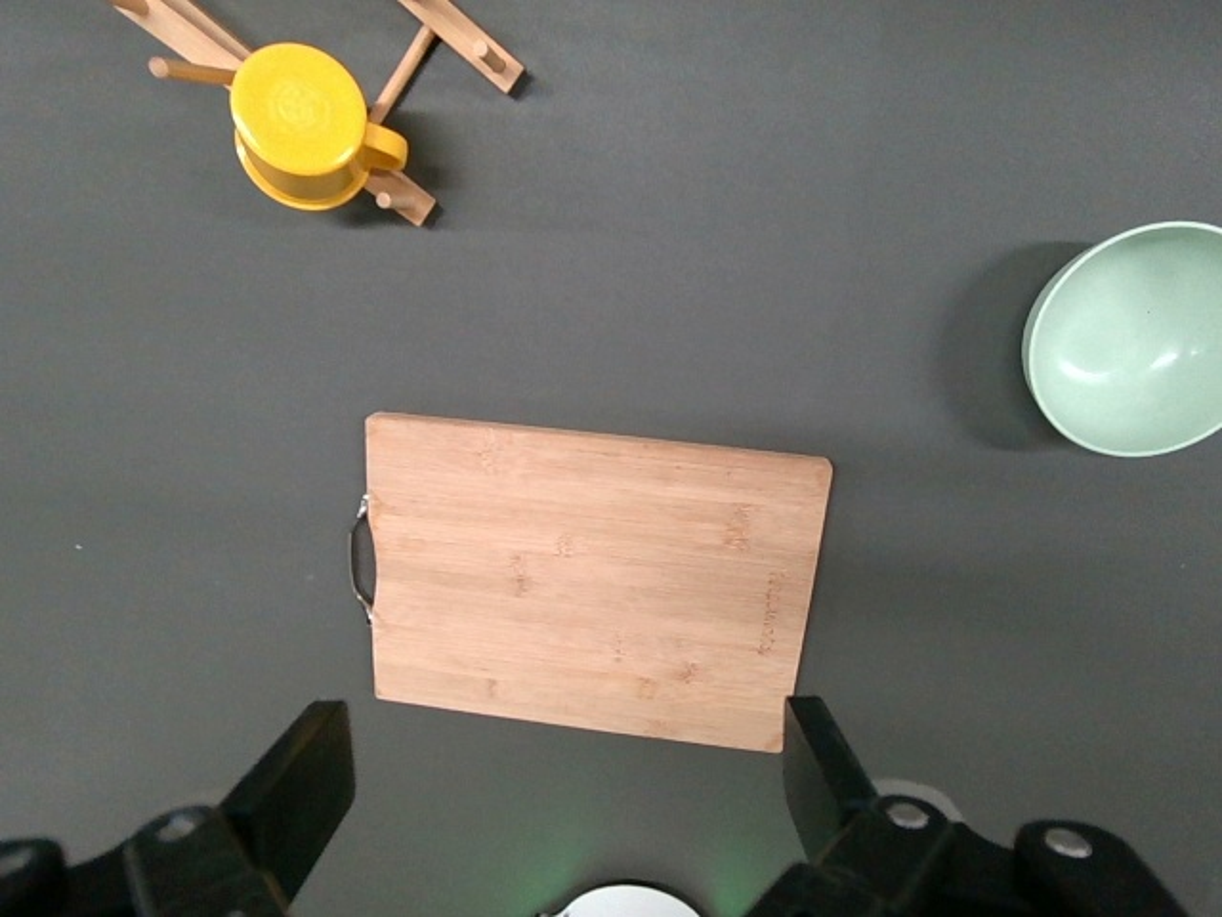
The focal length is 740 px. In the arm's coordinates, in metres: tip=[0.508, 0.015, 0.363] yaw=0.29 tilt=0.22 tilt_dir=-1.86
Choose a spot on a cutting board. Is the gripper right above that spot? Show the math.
Cutting board: at (592, 581)
Spot straight below the gripper: (665, 413)
Gap right in the image ≈ -0.053 m
Gap up in the image ≈ -0.126 m
Image right, in the arm's axes = (cos(yaw), sin(yaw)) = (cos(0.29), sin(0.29)) = (0.958, 0.286)
Image up, in the arm's axes = (-sin(yaw), cos(yaw)) = (-0.286, 0.958)
Move = gap right * image right + gap up * image up = -0.053 * (0.958, 0.286) + (-0.126) * (-0.286, 0.958) = (-0.015, -0.136) m
Goal = tip + move = (0.508, 0.015) + (-0.015, -0.136) = (0.493, -0.121) m
Length of the move = sqrt((-0.015)^2 + (-0.136)^2) = 0.137 m
Lined up (within 0.02 m)? 0.137 >= 0.02, so no
